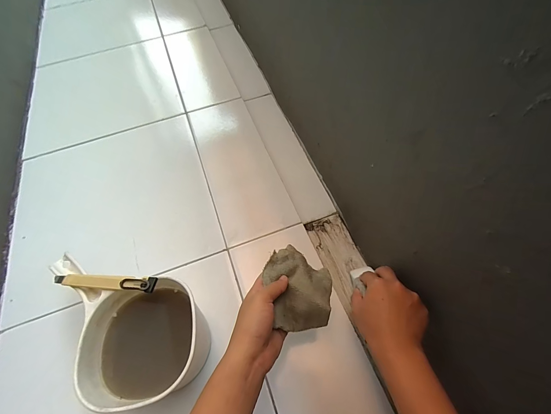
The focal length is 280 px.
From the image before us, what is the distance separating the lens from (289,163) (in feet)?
2.018

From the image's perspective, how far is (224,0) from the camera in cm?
102.5

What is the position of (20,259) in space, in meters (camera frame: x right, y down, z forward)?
(-0.495, 0.101, 0.535)

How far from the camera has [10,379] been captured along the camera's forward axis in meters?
0.431

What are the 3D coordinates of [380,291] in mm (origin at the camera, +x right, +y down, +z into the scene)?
(130, 104, 341)

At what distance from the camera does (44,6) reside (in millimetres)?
1116

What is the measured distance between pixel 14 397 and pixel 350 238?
0.602 m

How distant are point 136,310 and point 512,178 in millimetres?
468

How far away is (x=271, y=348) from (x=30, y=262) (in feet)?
1.765

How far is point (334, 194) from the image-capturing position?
54.8 cm

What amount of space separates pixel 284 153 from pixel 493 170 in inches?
17.95

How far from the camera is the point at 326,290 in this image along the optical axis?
0.347 metres

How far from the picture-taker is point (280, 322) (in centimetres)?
32.4

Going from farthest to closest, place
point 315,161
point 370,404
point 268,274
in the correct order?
point 315,161 → point 370,404 → point 268,274

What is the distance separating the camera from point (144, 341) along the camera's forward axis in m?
0.419

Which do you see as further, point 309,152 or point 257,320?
point 309,152

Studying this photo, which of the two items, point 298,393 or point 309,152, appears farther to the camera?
point 309,152

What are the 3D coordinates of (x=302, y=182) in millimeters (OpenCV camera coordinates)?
(59, -51, 590)

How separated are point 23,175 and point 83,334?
51.5cm

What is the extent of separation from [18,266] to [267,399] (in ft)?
1.728

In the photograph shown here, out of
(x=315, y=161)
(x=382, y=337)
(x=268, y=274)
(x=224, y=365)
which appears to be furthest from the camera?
(x=315, y=161)

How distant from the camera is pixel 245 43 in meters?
0.871

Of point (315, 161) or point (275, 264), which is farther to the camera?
point (315, 161)
